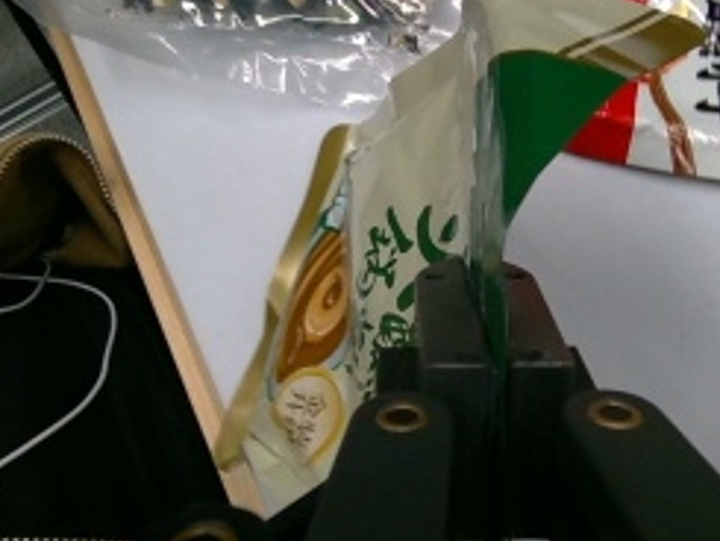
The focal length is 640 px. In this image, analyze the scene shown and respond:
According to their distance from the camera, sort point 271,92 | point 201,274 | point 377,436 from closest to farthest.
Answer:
point 377,436 < point 201,274 < point 271,92

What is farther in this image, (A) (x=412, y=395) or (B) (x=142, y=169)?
(B) (x=142, y=169)

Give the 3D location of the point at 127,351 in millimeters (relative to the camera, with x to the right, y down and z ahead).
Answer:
(-105, 37, 301)

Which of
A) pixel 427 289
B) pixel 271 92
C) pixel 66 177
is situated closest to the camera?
pixel 427 289

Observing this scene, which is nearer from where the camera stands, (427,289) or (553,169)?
(427,289)

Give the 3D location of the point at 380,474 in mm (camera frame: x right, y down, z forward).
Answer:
(2, 19, 60)

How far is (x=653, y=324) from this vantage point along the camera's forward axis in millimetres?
192

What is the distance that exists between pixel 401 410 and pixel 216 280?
0.181m

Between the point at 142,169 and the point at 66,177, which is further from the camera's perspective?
the point at 66,177

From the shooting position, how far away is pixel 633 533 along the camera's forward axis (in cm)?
5.1

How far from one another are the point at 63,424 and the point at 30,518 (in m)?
0.040

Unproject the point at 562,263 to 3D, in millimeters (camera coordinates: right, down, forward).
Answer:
(68, -2, 208)

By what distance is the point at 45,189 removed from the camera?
0.320 meters

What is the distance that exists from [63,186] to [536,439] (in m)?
0.304

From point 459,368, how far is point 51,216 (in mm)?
312

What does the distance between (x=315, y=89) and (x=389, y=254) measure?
0.501ft

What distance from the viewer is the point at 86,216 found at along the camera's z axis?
13.38 inches

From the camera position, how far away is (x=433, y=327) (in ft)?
0.275

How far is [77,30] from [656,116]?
0.249 meters

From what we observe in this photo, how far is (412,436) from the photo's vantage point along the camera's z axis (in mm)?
66

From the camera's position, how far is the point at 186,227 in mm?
257

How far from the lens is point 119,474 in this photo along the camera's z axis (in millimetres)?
256

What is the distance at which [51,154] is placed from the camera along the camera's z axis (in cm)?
30.3
